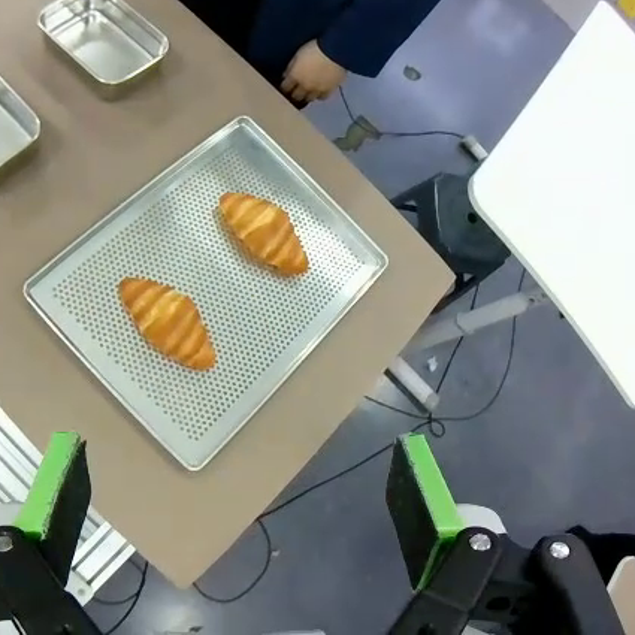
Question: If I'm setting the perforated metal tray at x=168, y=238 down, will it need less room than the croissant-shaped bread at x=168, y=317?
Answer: No

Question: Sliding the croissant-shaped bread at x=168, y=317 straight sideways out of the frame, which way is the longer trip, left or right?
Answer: Right

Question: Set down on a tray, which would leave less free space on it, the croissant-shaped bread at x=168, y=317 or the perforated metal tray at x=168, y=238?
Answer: The perforated metal tray

